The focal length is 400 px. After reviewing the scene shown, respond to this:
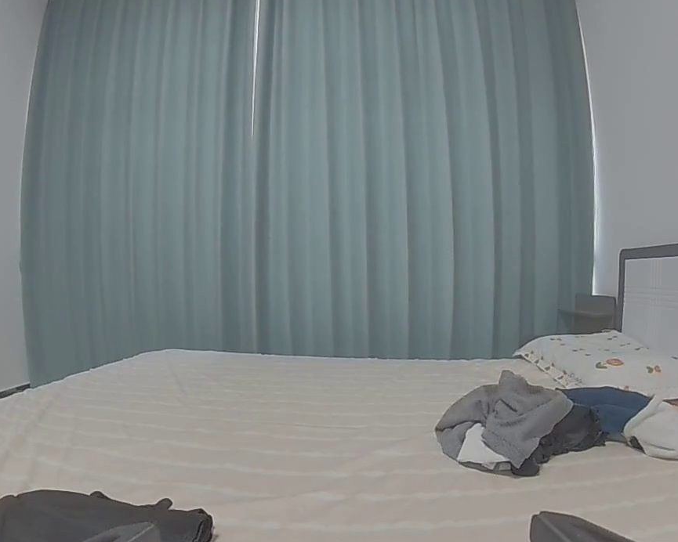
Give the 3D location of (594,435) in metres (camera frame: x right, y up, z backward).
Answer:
(0.507, -0.311, -0.678)

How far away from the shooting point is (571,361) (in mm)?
1137

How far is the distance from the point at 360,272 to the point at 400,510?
149.8cm

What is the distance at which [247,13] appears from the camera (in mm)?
2063

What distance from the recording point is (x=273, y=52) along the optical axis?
2.04m

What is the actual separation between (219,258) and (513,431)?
1.76 meters

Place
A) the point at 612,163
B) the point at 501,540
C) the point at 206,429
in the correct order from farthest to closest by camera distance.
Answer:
the point at 612,163
the point at 206,429
the point at 501,540

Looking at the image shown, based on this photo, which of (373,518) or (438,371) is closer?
(373,518)

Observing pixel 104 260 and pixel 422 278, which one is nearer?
pixel 422 278

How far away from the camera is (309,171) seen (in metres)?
2.01

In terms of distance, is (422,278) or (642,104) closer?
(642,104)

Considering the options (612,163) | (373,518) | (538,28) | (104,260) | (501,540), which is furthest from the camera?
(104,260)

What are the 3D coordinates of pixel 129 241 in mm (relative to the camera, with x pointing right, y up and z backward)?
(-1178, 186, -2155)

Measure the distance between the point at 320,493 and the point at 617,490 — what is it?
18.48 inches

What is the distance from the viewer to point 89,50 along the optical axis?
2.23 meters

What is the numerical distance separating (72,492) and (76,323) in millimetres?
2122

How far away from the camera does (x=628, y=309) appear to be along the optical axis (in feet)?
4.63

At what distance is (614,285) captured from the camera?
1.59 m

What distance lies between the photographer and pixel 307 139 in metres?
2.01

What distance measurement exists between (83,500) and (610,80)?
2.27 m

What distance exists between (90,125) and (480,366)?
2.51 metres

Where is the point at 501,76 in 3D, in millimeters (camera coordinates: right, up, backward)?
(800, 982, -1879)

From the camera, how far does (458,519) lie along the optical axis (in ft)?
1.56
